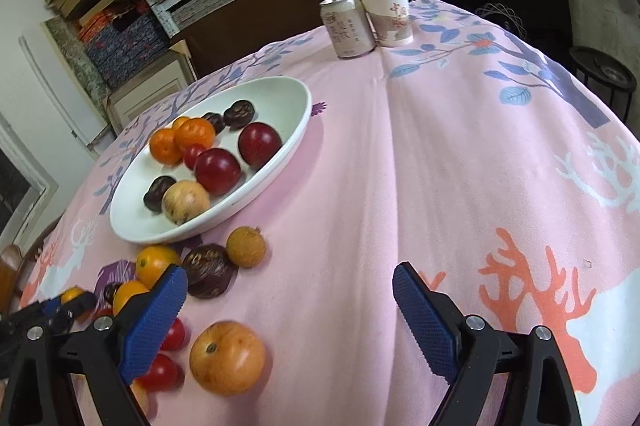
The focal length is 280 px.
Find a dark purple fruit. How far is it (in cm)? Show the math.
Pixel: (240, 112)
Opposite edges: (228, 126), (251, 103)
Size in the image = √((251 − 228)² + (126 − 103)²) = 33 px
Actual size ≈ 3.8 cm
Distance from the camera = focal length × actual size / size in the image = 280 × 3.8 / 33 = 32.2 cm
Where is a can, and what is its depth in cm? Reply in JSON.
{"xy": [342, 14], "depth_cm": 30.9}
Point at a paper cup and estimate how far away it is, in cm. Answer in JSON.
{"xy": [387, 2], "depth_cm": 27.7}
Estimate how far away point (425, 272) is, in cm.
12.7
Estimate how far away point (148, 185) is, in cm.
31.6
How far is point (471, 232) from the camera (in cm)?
12.7
